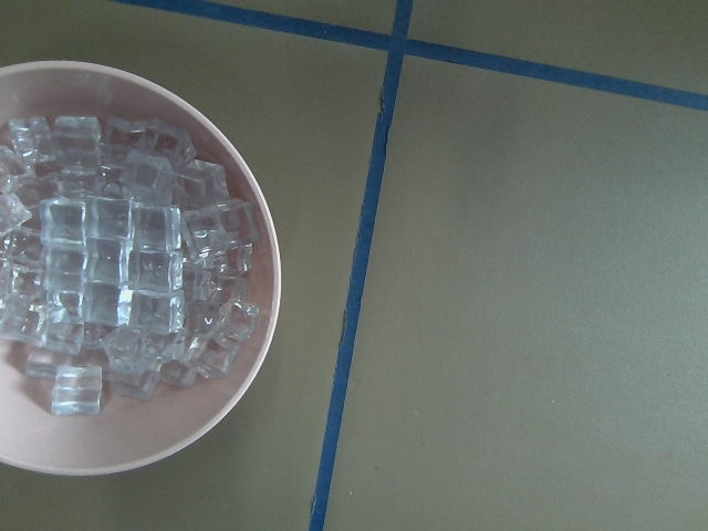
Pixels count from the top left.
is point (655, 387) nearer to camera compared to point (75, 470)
nope

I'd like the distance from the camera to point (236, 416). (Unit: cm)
35.4 centimeters

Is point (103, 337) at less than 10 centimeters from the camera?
nope

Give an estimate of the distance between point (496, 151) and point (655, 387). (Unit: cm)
20.6 centimeters

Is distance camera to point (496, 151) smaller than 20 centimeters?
nope

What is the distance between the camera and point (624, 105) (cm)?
34.5 centimeters

